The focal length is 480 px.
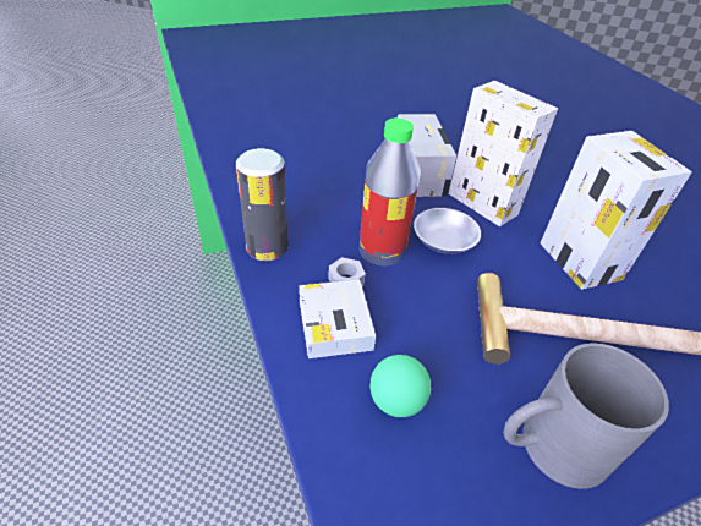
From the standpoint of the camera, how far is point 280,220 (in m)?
0.570

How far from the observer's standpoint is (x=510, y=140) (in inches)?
23.92

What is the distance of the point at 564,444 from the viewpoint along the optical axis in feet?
1.305

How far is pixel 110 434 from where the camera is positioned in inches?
47.46

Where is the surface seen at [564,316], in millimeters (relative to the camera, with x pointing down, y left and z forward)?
(59, -236, 535)

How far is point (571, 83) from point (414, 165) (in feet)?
2.389

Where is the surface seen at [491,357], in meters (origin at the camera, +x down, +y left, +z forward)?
(0.099, -0.147, 0.509)

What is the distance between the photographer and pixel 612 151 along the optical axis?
20.73 inches

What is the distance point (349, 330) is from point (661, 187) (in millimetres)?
358

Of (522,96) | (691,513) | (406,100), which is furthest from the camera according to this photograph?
(691,513)

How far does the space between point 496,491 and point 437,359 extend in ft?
0.453

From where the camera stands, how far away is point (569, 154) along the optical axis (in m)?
0.837

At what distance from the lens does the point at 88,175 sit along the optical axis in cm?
198.1

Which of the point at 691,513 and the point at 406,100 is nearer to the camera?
the point at 406,100

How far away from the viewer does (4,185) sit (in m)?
1.903

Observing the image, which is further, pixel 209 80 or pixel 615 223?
pixel 209 80

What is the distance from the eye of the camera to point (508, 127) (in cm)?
60.3

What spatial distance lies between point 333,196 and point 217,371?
833 mm

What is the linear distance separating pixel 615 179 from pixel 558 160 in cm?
31.8

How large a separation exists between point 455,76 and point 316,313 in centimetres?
75.7

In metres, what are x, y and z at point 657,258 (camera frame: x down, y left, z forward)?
(-0.006, -0.412, 0.652)

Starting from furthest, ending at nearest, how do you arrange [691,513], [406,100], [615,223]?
[691,513] → [406,100] → [615,223]
